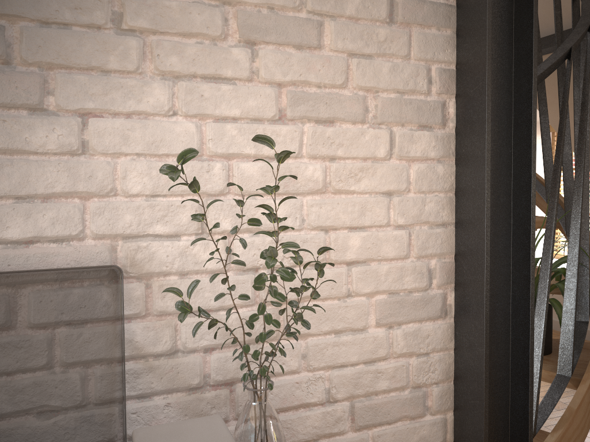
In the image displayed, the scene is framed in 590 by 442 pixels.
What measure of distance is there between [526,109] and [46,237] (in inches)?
38.9

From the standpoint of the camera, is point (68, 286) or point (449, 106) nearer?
point (68, 286)

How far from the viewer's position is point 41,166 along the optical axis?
0.84 m

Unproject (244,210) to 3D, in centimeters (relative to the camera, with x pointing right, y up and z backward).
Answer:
(-10, -2, -96)

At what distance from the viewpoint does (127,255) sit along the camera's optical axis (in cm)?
89

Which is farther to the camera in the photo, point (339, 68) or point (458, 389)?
point (458, 389)

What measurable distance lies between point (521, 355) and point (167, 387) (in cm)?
77

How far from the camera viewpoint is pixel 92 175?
864mm

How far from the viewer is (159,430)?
75 centimetres

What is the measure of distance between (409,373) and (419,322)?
0.11 meters

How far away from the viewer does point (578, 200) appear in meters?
1.68

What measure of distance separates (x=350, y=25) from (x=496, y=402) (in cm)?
89

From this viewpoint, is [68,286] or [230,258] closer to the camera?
[68,286]

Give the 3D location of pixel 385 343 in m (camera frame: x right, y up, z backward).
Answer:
(0.19, -0.31, -1.09)

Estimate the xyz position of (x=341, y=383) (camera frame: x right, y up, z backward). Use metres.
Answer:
(0.10, -0.38, -1.05)

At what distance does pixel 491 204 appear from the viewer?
3.72ft

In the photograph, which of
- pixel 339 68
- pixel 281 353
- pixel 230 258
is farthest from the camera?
pixel 339 68

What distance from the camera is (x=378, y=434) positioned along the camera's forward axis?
1091mm

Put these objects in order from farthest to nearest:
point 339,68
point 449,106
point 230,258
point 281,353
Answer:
point 449,106
point 339,68
point 230,258
point 281,353

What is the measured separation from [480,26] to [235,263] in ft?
2.35

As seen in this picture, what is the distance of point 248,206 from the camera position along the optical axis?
0.97 m

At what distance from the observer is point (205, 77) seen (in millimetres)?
931

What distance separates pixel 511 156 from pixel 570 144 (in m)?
1.30
